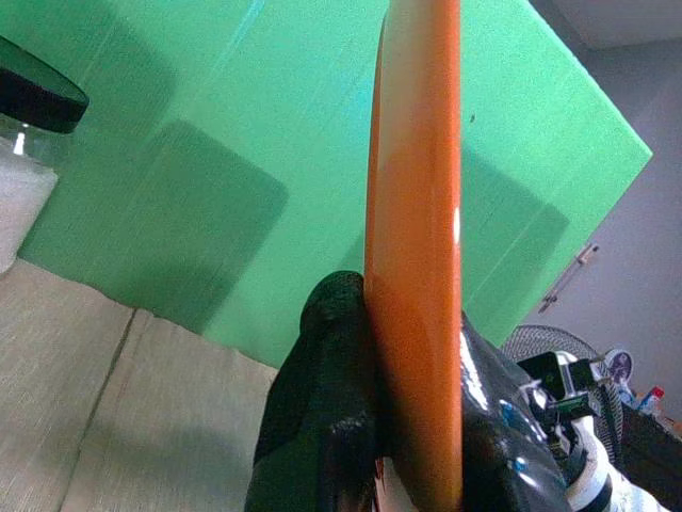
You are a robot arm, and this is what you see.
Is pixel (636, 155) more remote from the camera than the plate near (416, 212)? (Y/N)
Y.
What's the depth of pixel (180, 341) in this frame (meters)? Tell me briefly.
The depth of pixel (180, 341) is 0.435 meters.
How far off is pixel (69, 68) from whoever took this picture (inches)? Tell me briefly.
The range from the camera to pixel (69, 68) is 13.7 inches.
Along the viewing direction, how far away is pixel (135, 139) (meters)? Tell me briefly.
The z-distance from the camera to pixel (135, 139) is 0.381 meters.
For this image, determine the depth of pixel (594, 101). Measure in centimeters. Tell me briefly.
Pixel (594, 101) appears at a camera distance of 50.6 centimeters.
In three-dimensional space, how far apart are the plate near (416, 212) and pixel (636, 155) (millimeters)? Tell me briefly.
The distance of the plate near (416, 212) from pixel (636, 155) is about 625 millimeters.
